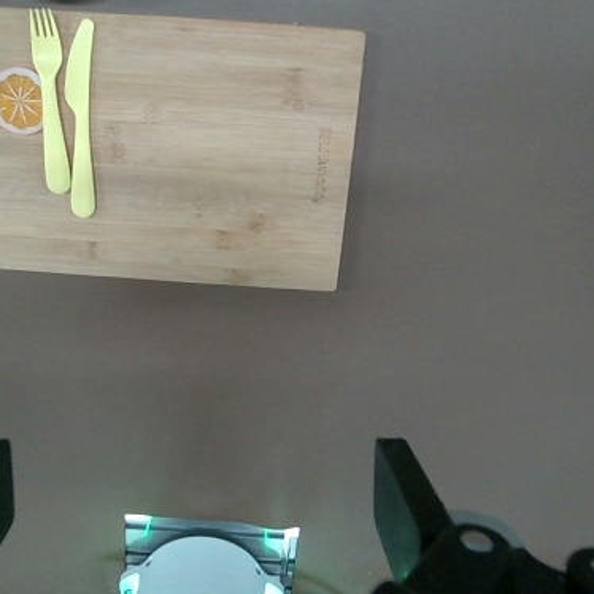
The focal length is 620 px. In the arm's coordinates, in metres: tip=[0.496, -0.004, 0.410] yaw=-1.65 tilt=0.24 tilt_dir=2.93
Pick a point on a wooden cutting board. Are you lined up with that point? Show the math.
Wooden cutting board: at (223, 121)
Going straight down, the gripper lands at: (236, 145)
Offset right in the image ≈ -0.011 m
Offset up in the image ≈ 0.021 m
Image right, in the arm's axes = (cos(yaw), sin(yaw)) = (cos(-1.65), sin(-1.65)) = (-0.079, -0.997)
Image up, in the arm's axes = (-sin(yaw), cos(yaw)) = (0.997, -0.079)
Move = offset right * image right + offset up * image up = -0.011 * (-0.079, -0.997) + 0.021 * (0.997, -0.079) = (0.022, 0.009) m
Goal = tip + move = (0.496, -0.004) + (0.022, 0.009) = (0.518, 0.005) m
Length of the move = sqrt(0.022^2 + 0.009^2) = 0.024 m
Lined up (within 0.02 m)? 0.024 >= 0.02, so no
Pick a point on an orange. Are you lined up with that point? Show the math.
Orange: at (15, 92)
Going straight down, the gripper lands at: (236, 145)
Offset right in the image ≈ -0.189 m
Offset up in the image ≈ 0.050 m
Image right, in the arm's axes = (cos(yaw), sin(yaw)) = (cos(-1.65), sin(-1.65)) = (-0.079, -0.997)
Image up, in the arm's axes = (-sin(yaw), cos(yaw)) = (0.997, -0.079)
Move = offset right * image right + offset up * image up = -0.189 * (-0.079, -0.997) + 0.050 * (0.997, -0.079) = (0.065, 0.184) m
Goal = tip + move = (0.496, -0.004) + (0.065, 0.184) = (0.561, 0.180) m
Length of the move = sqrt(0.065^2 + 0.184^2) = 0.195 m
Lined up (within 0.02 m)? 0.195 >= 0.02, so no
